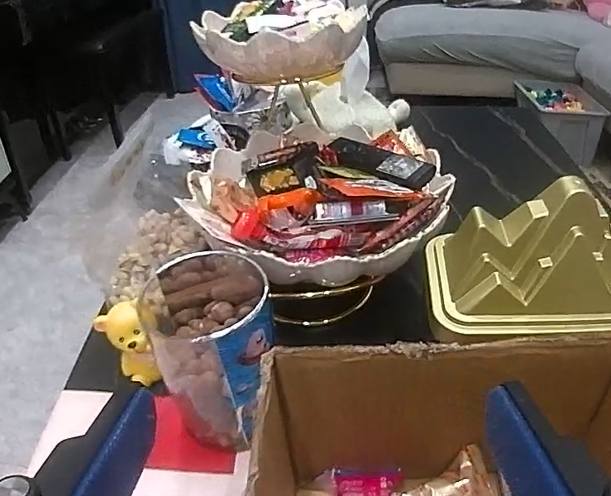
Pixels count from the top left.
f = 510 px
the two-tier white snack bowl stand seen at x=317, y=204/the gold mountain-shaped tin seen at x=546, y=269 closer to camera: the gold mountain-shaped tin
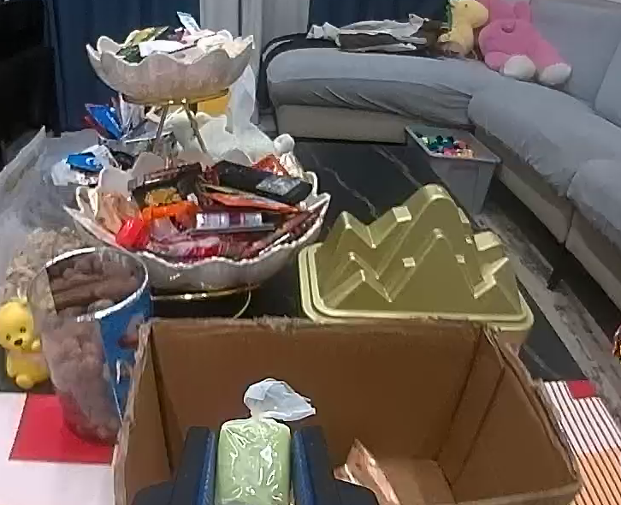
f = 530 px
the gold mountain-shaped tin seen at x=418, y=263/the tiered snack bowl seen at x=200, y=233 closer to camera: the gold mountain-shaped tin
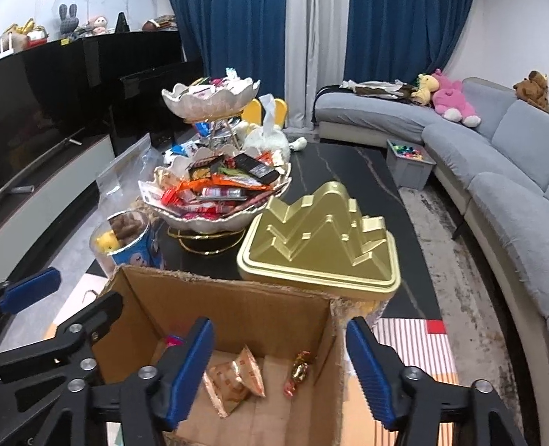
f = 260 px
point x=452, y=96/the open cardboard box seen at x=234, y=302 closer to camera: the open cardboard box seen at x=234, y=302
